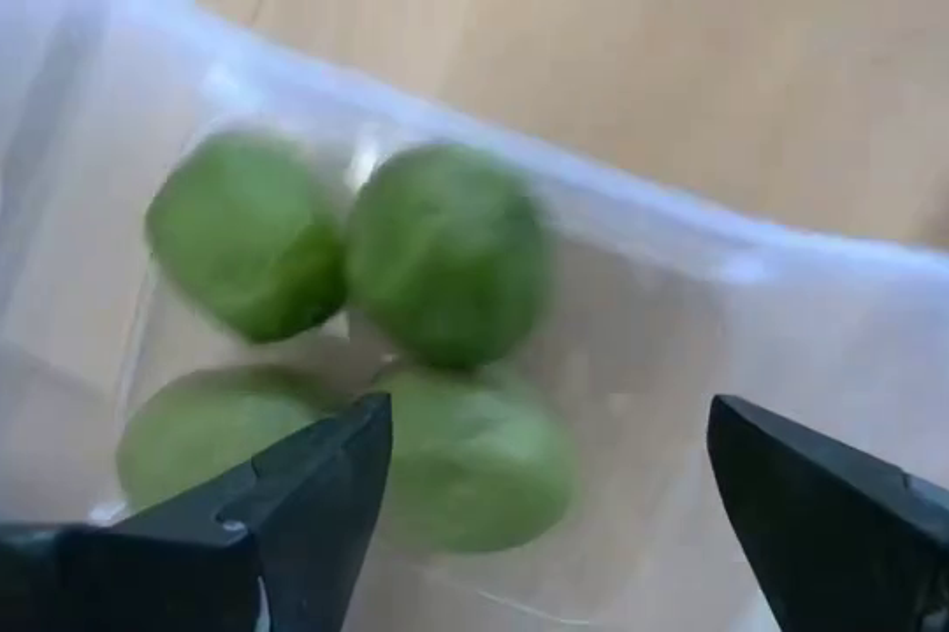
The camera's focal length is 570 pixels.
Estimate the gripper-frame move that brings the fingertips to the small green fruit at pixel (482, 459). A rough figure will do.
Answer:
1cm left, 2cm down and 2cm forward
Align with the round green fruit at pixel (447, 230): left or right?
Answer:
left
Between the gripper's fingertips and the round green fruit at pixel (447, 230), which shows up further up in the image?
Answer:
the round green fruit at pixel (447, 230)
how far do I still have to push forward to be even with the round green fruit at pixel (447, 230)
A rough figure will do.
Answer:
2cm
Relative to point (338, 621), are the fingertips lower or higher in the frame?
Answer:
higher
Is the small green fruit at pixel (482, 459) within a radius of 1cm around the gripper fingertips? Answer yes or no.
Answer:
no
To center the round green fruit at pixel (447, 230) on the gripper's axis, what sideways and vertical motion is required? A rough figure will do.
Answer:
2cm left and 3cm up
